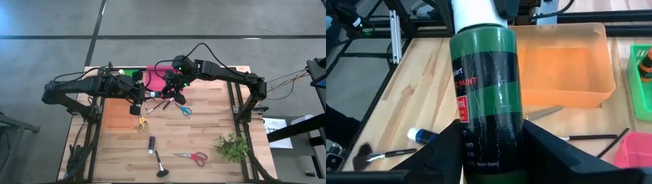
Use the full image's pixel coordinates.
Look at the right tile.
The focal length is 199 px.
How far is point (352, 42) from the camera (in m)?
2.276
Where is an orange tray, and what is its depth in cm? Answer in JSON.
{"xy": [568, 55], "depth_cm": 48.2}
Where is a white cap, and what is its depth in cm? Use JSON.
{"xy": [476, 9], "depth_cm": 9.1}
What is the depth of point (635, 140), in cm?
31.1
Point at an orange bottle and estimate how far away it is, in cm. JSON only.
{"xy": [651, 58], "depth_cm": 35.8}
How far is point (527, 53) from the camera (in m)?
0.514
